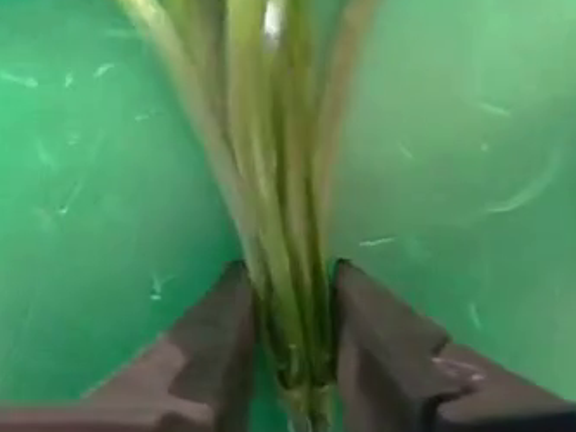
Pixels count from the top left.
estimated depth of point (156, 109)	11 cm
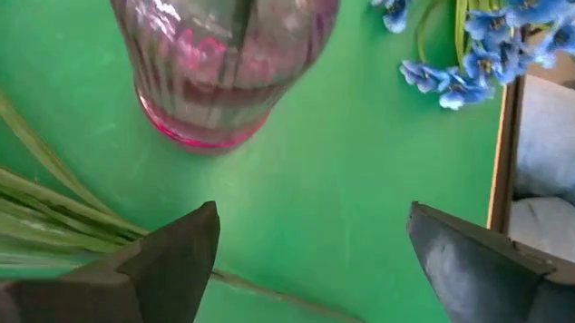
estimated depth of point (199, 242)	9 cm
